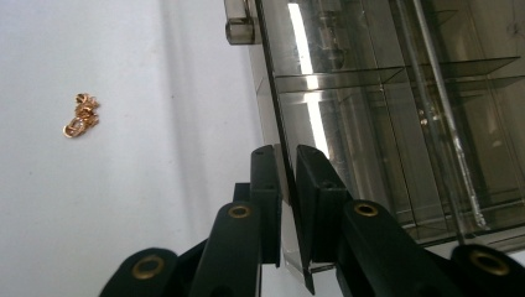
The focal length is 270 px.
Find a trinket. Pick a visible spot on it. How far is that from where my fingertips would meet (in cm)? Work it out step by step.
Where the fingertips would meet: pixel (283, 164), depth: about 11.2 cm
Trinket: pixel (81, 115), depth: about 17.7 cm
Forward = object depth - fingertip depth = 17.7 - 11.2 = 6.5 cm
Right of the fingertips: about -12.8 cm
Down from the fingertips: about -2.8 cm
Distance = sqrt(forward^2 + right^2 + down^2) = sqrt(6.5^2 + (-12.8)^2 + (-2.8)^2) = 14.6 cm
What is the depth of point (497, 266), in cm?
5.4
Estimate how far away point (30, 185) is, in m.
0.168
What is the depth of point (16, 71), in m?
0.178
